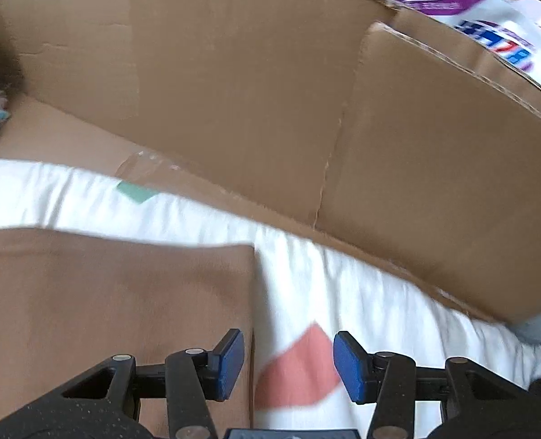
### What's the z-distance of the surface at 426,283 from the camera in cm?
Approx. 28.4 cm.

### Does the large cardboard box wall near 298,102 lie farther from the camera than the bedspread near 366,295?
Nope.

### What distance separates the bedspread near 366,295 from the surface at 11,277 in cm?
Approx. 31.5 cm.

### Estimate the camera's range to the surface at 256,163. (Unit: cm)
Approx. 28.7 cm.

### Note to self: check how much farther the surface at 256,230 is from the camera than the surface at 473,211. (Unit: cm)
Approx. 11.0 cm.

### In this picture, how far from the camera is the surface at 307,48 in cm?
Approx. 17.9 cm.

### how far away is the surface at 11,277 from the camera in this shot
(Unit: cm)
Approx. 23.3 cm.

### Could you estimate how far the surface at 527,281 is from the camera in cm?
Approx. 19.8 cm.

